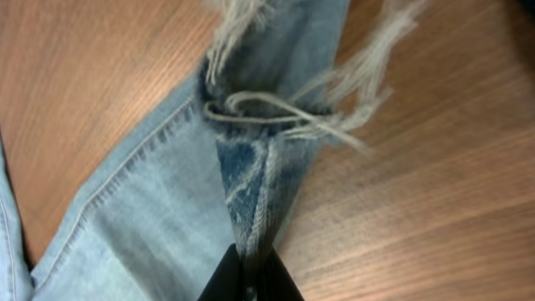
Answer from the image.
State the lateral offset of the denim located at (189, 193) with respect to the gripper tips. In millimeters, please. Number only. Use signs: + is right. -43
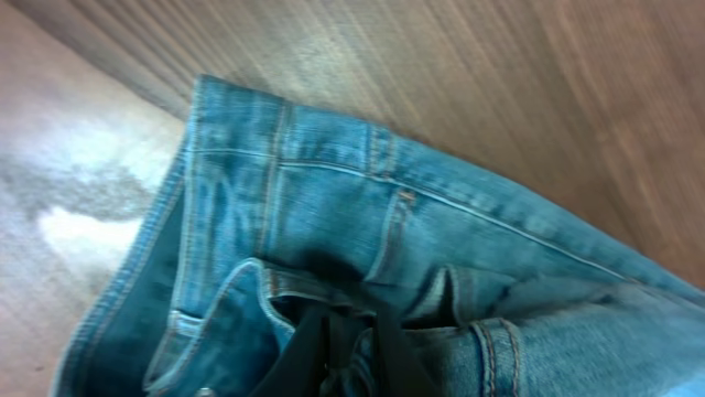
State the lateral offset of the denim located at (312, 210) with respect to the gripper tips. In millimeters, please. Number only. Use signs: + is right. -20
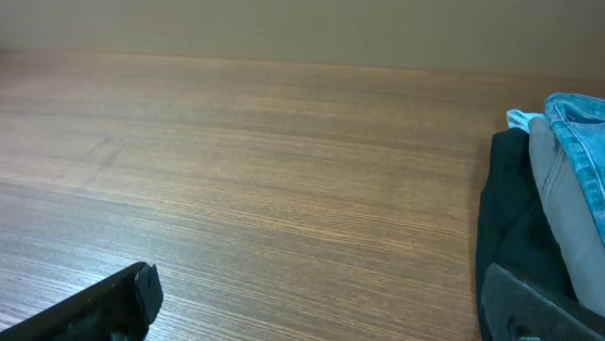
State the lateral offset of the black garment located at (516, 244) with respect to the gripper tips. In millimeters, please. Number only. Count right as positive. 150
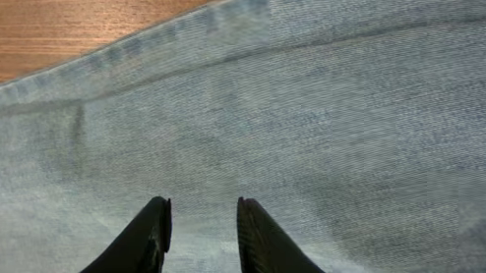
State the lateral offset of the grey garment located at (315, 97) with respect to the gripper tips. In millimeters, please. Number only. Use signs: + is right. 51
